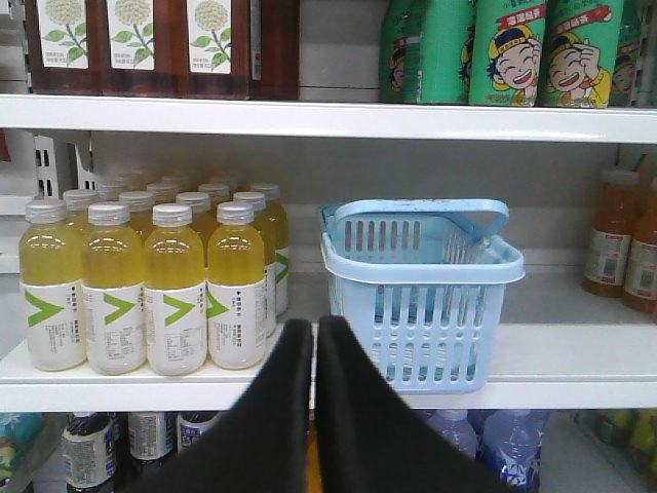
Query: Depth comparison between pixel (94, 316) and pixel (355, 255): which is farther?
Result: Pixel (355, 255).
Query: Camera-to-pixel (517, 428) range?
Result: 681 mm.
Query: How far away does pixel (63, 317) sit from the point where this was shot?
Result: 542 mm.
Query: Camera-to-pixel (515, 256) range?
Result: 505 mm.
Query: Calculate the distance from pixel (196, 203) to pixel (517, 428).
Result: 511 mm.
